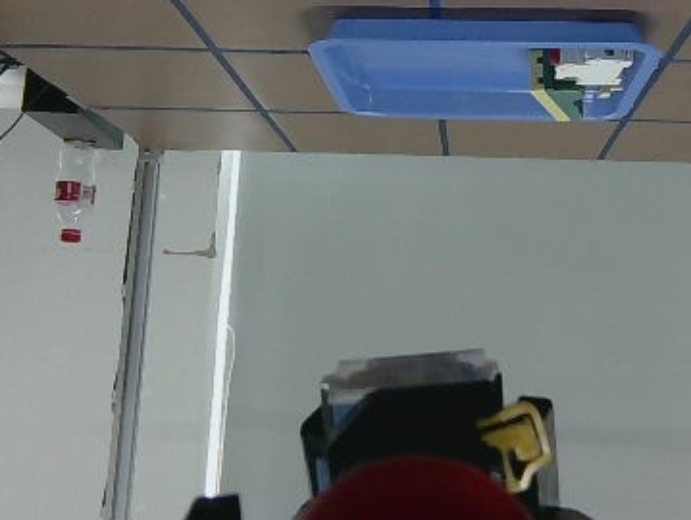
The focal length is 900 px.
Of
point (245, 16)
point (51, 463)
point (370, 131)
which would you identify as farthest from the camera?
point (51, 463)

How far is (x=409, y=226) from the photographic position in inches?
101.20

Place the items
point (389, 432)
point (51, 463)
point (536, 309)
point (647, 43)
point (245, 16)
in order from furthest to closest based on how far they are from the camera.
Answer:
point (51, 463) → point (536, 309) → point (245, 16) → point (647, 43) → point (389, 432)

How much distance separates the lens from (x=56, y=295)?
2708 mm

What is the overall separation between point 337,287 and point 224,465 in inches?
22.91

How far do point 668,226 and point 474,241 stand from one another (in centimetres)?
55.1

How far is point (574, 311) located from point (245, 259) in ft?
3.125

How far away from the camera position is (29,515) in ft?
8.722

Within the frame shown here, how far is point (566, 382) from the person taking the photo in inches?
97.33

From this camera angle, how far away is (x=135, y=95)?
45.28 inches

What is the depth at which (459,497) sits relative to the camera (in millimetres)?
137

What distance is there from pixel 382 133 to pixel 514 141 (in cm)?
19.5

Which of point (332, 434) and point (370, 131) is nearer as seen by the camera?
point (332, 434)

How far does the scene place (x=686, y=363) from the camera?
2429mm

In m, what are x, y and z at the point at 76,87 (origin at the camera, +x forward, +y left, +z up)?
(1.126, 0.332, 0.214)

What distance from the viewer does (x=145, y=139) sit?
1395 mm

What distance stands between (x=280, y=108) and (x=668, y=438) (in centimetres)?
172.3

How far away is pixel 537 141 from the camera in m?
1.273

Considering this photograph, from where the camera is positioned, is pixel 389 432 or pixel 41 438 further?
pixel 41 438

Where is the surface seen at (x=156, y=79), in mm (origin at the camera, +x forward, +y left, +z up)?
(1077, 224, 215)

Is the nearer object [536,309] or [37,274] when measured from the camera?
[536,309]

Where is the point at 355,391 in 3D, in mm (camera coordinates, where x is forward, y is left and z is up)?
(197, -2, -28)

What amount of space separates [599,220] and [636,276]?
0.611 ft
